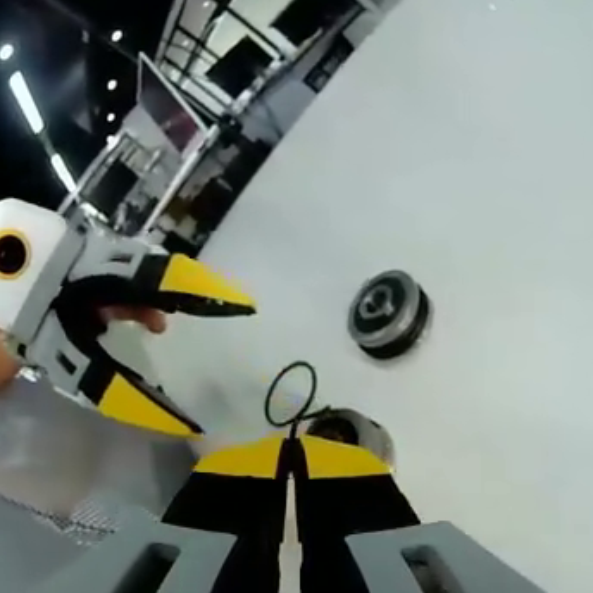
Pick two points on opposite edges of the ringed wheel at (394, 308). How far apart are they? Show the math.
Actual size ≈ 3.9 cm
Edge pixels: (359, 344), (417, 286)
Apparent size = √((417 - 359)² + (344 - 286)²) = 82 px
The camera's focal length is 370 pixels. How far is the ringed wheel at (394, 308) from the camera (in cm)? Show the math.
Distance = focal length · actual size / apparent size = 370 · 3.9 / 82 = 17.6 cm
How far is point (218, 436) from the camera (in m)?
0.24
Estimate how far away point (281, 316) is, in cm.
28.1
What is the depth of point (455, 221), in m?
0.19
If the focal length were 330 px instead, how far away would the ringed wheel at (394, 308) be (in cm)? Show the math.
Distance = focal length · actual size / apparent size = 330 · 3.9 / 82 = 15.7 cm
